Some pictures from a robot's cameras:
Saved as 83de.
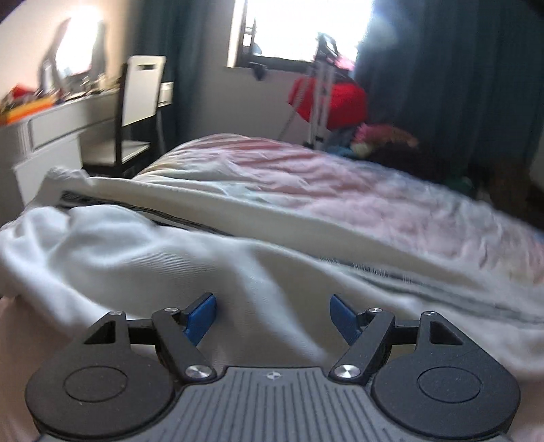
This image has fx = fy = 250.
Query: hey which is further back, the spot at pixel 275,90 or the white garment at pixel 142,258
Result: It's the spot at pixel 275,90.
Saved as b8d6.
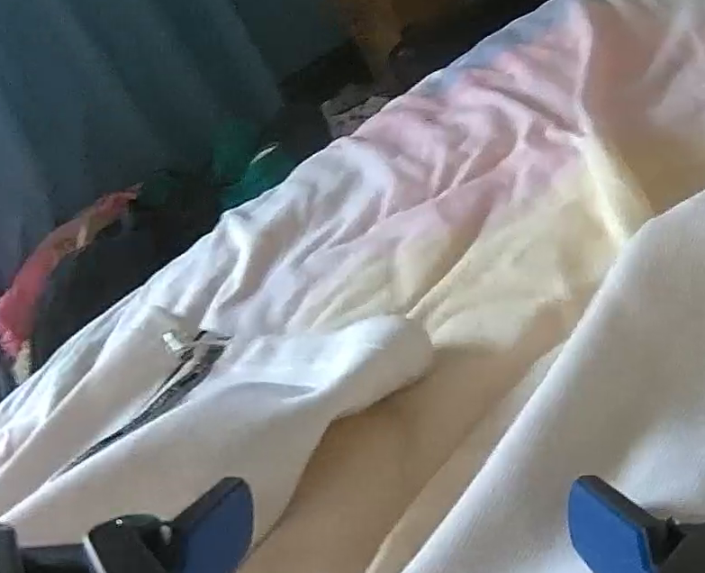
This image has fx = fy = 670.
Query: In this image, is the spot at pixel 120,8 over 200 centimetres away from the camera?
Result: No
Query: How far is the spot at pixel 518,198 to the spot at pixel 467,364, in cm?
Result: Somewhere around 12.7 centimetres.
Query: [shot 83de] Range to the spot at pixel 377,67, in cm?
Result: Maybe 112.9 centimetres.
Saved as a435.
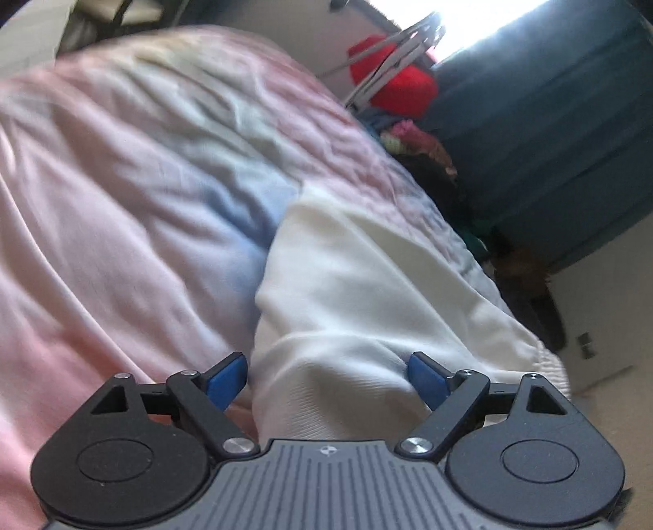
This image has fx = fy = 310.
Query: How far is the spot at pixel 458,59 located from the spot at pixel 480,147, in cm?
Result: roughly 49.5 centimetres
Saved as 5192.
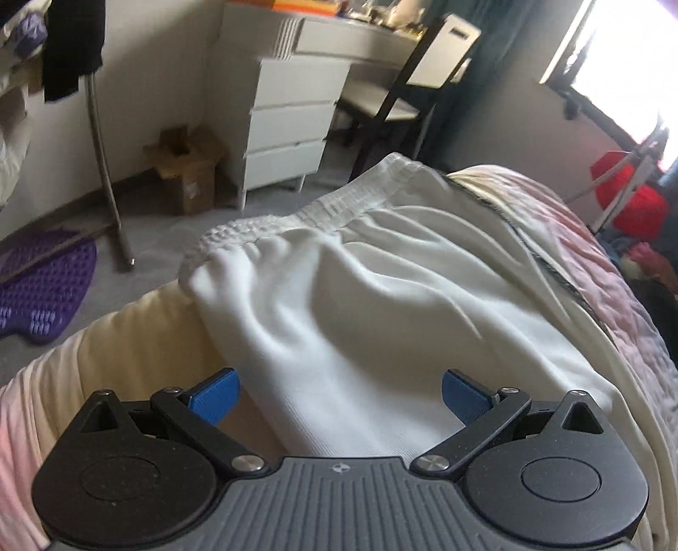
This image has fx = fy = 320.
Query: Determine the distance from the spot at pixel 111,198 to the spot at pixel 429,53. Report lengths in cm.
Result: Approximately 126.2 centimetres.
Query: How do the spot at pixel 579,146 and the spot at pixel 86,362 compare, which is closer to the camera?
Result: The spot at pixel 86,362 is closer to the camera.
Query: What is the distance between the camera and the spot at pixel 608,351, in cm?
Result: About 28.6 centimetres from the camera.
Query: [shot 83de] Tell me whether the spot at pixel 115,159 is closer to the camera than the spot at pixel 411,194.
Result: No
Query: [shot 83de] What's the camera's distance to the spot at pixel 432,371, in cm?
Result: About 5.3 centimetres from the camera.
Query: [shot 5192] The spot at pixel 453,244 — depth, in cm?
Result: I'd say 29.8 centimetres.
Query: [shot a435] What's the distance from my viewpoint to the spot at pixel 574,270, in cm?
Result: Approximately 147.5 centimetres.
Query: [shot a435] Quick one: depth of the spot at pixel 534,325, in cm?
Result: Depth: 123.8 centimetres.
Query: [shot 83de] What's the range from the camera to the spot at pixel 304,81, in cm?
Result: The spot at pixel 304,81 sits about 102.4 centimetres away.
